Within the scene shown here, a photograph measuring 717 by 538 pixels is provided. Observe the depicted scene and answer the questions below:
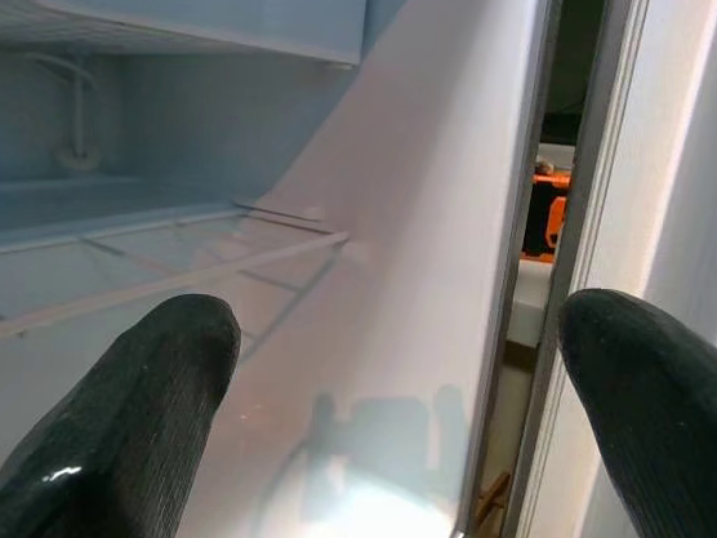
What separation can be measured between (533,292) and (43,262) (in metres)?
0.260

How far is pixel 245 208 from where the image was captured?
0.382 metres

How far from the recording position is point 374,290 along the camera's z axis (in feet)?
1.104

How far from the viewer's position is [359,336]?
0.351 metres

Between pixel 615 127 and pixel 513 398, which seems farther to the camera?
pixel 513 398

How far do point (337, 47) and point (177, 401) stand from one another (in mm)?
254

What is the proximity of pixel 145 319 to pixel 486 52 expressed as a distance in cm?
23.3

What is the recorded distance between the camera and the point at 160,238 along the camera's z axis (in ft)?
1.079

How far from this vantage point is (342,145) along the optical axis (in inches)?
12.78

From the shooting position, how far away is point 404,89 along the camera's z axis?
0.292m

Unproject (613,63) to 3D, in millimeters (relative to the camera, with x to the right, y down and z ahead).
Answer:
(113, -91, 232)

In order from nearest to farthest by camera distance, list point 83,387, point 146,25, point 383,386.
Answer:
point 83,387 < point 146,25 < point 383,386

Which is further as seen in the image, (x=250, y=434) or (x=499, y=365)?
(x=250, y=434)

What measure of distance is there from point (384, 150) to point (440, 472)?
0.208 meters

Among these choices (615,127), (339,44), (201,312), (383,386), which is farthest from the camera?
(383,386)

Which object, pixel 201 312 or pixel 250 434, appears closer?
pixel 201 312

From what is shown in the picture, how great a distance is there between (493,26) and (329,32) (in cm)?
8.4

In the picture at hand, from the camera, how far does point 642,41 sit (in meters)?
0.221

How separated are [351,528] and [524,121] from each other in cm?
27.0

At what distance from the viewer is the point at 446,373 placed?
0.321 m

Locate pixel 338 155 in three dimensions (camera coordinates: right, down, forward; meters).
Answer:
(-0.012, -0.071, 0.328)

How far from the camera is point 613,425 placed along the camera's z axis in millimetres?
84

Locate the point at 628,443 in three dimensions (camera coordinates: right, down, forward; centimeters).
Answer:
(4.1, 2.6, 7.9)
